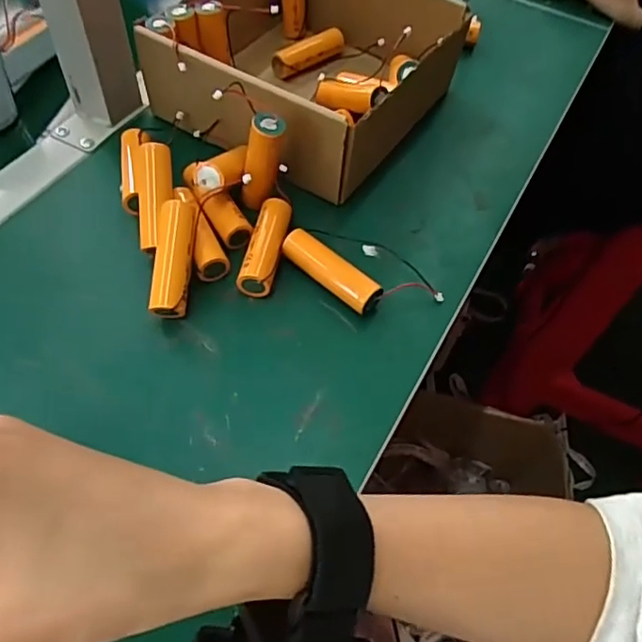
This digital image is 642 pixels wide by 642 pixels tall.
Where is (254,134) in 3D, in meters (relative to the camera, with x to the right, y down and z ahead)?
(-0.043, -0.120, 0.375)

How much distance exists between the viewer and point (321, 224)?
1.368 feet

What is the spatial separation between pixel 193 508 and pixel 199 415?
0.162 metres

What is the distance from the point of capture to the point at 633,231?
2.620ft

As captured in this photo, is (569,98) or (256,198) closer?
(256,198)

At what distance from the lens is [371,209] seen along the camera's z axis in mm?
438

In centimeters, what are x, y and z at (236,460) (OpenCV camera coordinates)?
(-4.6, 7.6, 31.8)

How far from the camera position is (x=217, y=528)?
0.173m

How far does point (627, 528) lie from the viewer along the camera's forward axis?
24.1 centimetres

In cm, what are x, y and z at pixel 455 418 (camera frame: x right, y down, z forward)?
(21.5, 15.6, 93.9)

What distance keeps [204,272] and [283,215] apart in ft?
0.236

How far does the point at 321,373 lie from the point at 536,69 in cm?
41.5

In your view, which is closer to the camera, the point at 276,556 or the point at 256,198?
the point at 276,556

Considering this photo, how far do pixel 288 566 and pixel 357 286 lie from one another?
0.216 metres

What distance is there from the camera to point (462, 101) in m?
0.538

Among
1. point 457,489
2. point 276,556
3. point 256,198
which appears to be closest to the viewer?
point 276,556

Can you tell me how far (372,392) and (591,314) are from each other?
669 millimetres

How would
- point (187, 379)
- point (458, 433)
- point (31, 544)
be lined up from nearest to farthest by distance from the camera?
point (31, 544) < point (187, 379) < point (458, 433)

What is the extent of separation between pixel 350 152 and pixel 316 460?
0.206 metres

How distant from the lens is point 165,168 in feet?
1.284

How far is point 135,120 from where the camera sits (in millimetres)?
476

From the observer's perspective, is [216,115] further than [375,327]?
Yes

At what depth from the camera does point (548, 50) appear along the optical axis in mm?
595
